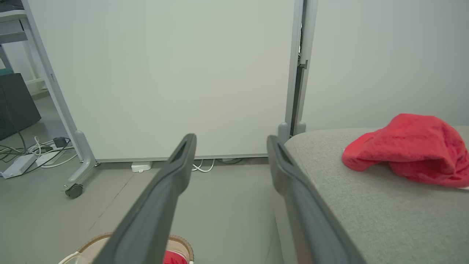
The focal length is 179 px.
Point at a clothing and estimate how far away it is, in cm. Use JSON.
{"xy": [406, 148], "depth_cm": 24.1}
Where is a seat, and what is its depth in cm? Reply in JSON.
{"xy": [351, 205], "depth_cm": 26.1}
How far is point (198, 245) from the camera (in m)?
0.565
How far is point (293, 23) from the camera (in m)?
0.620
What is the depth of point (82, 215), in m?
0.676
